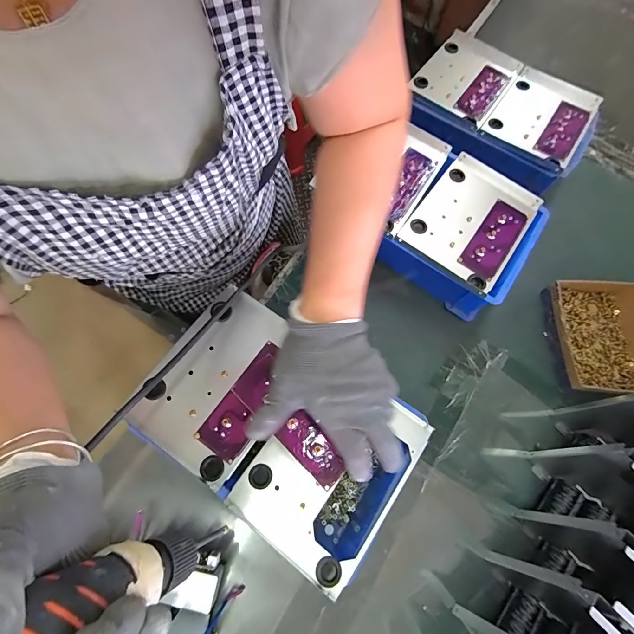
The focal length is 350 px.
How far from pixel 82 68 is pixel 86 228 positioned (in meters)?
0.111

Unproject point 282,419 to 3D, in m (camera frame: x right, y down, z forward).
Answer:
(-0.031, 0.092, 0.315)

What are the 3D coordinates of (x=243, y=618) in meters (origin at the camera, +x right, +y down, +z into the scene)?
(-0.085, 0.350, 0.409)

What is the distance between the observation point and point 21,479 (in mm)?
183

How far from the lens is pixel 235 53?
0.661 feet

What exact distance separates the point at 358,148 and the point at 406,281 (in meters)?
0.287

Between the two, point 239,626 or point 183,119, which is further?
point 239,626

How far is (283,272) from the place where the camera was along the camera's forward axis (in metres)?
0.578

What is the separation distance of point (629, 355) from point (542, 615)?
0.384 metres

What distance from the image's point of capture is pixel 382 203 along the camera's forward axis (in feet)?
1.086

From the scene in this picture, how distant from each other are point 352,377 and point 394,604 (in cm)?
45.8

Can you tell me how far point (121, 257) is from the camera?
0.278 metres

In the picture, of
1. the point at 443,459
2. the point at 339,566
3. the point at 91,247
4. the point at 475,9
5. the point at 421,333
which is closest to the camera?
the point at 91,247

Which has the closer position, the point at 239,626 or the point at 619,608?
the point at 619,608

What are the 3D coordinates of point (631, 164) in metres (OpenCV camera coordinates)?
(0.639, -0.309, 0.714)

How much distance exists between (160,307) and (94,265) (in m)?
0.277

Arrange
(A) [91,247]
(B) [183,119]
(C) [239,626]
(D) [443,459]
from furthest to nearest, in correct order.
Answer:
(D) [443,459] → (C) [239,626] → (A) [91,247] → (B) [183,119]

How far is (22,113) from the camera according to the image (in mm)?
173

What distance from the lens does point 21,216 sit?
213 mm

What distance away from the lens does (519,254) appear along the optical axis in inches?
20.46

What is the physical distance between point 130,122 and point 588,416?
0.583 m

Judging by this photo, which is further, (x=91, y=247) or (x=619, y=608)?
(x=619, y=608)

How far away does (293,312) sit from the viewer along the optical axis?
1.055 feet
